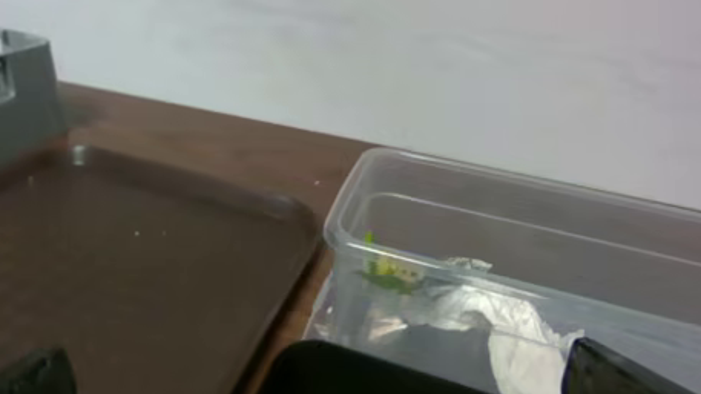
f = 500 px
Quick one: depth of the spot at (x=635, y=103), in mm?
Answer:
about 545 millimetres
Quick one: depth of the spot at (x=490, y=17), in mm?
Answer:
about 535 millimetres
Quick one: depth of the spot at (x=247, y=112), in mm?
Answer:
about 641 millimetres
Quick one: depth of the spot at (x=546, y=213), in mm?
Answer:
about 354 millimetres
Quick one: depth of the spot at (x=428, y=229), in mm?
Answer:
about 366 millimetres
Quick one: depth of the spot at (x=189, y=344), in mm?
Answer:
about 306 millimetres
